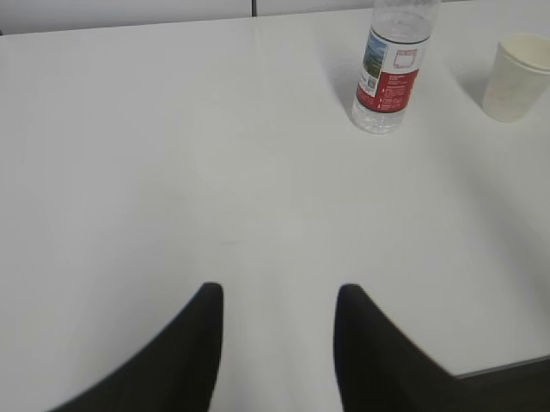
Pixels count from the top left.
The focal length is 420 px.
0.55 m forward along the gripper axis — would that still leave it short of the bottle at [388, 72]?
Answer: No
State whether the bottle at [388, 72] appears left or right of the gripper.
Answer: Right
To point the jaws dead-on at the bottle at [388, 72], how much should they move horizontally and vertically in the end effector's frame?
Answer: Right 0.110 m, up 0.031 m
